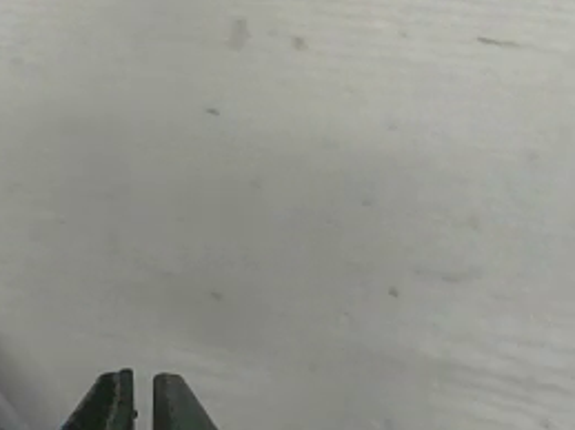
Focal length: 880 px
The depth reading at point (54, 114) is 230 mm.
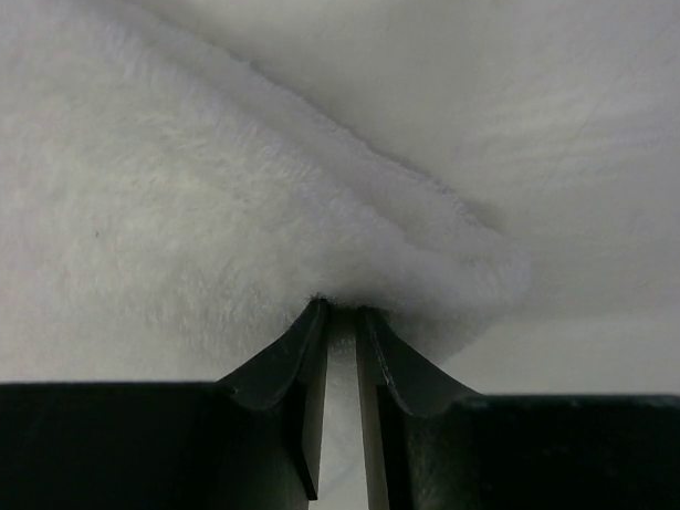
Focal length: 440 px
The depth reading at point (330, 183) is 131 mm.
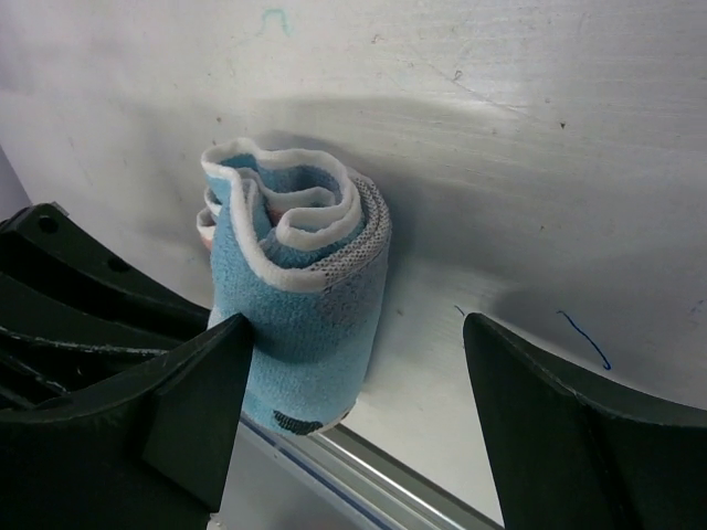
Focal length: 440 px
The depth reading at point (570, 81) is 105 mm.
